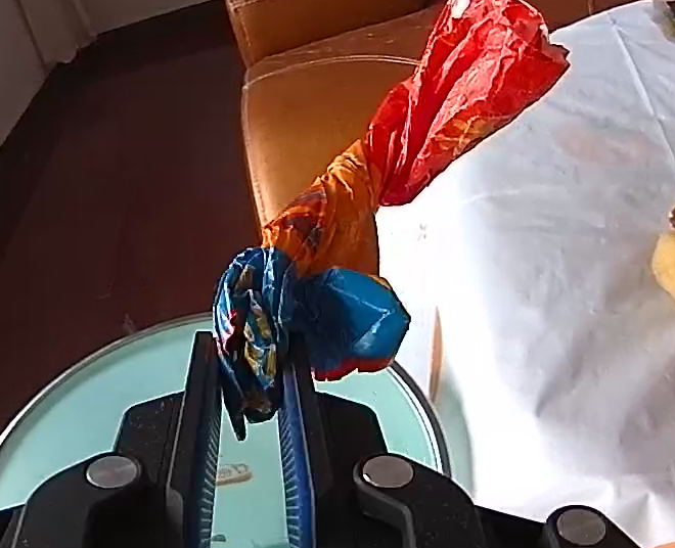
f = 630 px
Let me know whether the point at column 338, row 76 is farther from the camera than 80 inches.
no
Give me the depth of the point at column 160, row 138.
1.924 metres
